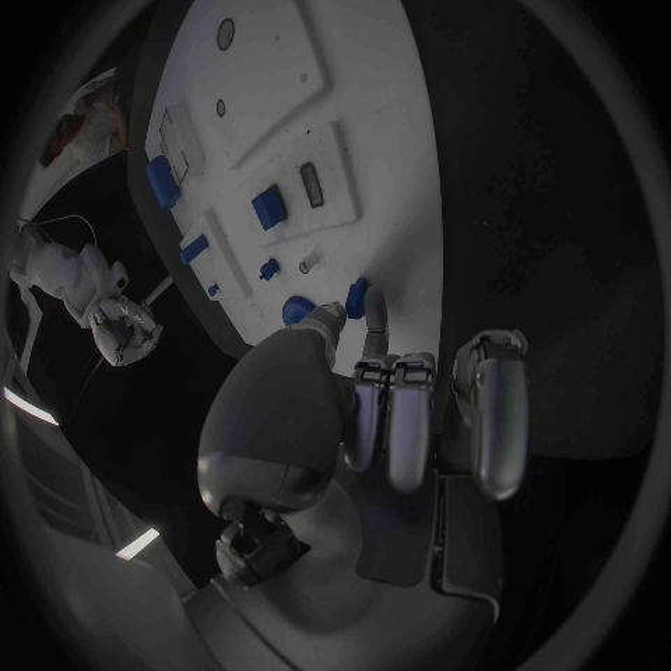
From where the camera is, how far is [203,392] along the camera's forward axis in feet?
4.048

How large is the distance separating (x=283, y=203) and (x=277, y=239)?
0.109 ft

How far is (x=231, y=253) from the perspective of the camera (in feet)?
0.721

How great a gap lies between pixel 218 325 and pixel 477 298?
582 millimetres

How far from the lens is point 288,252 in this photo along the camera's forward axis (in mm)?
176

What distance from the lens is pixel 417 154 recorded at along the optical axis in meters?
0.080

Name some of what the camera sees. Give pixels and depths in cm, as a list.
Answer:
- small blue peg (359, 295): 14.2 cm

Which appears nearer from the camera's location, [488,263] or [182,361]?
[488,263]

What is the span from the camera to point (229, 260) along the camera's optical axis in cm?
22.1

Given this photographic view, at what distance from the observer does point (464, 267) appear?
109 millimetres

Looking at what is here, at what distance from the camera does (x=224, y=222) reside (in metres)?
0.193

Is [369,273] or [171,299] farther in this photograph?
[171,299]

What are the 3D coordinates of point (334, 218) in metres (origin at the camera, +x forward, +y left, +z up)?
(0.120, 0.003, 0.063)

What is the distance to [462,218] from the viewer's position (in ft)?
0.305

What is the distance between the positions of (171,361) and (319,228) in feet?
5.216

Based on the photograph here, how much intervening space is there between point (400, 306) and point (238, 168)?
0.580 ft

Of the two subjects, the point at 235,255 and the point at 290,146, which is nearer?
the point at 290,146

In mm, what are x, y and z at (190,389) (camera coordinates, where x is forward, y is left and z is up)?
(1176, 1121, -326)
